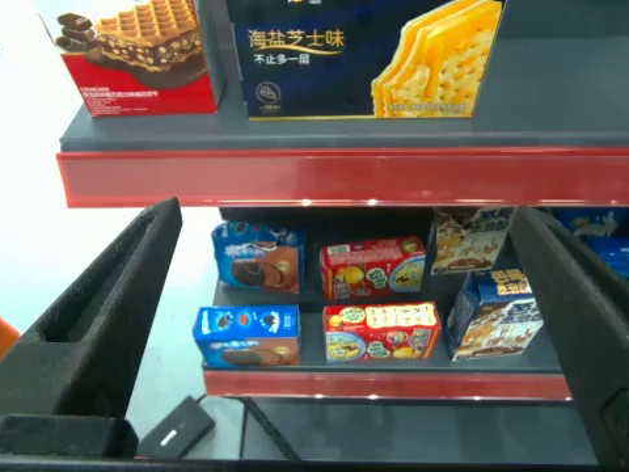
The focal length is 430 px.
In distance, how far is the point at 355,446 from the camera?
0.926 metres

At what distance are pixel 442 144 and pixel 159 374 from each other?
1050mm

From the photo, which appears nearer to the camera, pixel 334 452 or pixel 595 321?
pixel 595 321

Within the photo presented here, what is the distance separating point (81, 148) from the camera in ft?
1.030

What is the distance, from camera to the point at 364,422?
3.137ft

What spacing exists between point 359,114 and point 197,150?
11.8 centimetres

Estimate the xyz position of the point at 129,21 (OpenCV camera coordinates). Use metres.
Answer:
(-0.116, -0.134, 0.273)

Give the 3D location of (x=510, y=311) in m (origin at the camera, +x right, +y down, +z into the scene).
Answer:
(0.246, 0.095, 0.549)

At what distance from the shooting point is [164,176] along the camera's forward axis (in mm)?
318

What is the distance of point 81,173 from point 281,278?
405 millimetres

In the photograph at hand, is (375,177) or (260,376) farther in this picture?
(260,376)

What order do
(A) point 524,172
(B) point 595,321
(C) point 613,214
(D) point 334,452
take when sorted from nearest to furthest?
(B) point 595,321
(A) point 524,172
(C) point 613,214
(D) point 334,452

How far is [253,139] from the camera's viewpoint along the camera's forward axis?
30.8cm

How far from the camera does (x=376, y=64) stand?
0.912 ft

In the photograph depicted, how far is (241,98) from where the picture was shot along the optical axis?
32.7cm

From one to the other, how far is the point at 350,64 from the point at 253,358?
463 mm

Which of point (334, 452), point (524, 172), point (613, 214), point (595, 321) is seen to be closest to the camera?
point (595, 321)

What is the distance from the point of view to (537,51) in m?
0.375

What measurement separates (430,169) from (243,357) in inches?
16.95

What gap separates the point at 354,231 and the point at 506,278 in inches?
9.18

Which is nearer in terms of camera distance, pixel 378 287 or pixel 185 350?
pixel 378 287

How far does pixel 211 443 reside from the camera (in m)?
1.007

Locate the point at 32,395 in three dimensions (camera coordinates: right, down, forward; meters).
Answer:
(-0.045, 0.025, 0.068)
